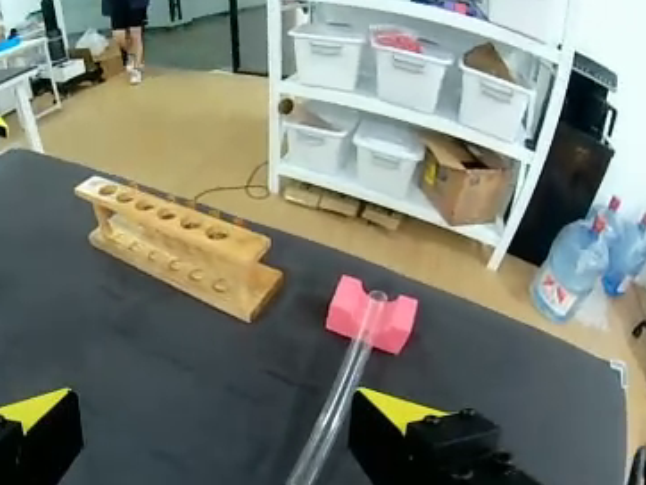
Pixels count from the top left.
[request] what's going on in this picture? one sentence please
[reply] a gripper hovers over a dark table holding a wooden test tube rack and a clear tube resting on a pink block, with white shelves of bins and some big water bottles in the background.
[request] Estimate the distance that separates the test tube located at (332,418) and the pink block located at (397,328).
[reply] 0.10 m
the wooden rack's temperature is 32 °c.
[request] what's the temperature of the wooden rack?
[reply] 32 °c
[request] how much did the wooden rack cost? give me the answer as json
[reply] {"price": null, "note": "can't tell the price from a photo"}
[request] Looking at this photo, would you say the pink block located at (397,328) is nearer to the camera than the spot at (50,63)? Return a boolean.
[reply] True
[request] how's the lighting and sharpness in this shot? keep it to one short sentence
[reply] it's brightly lit but a bit soft and low-res.
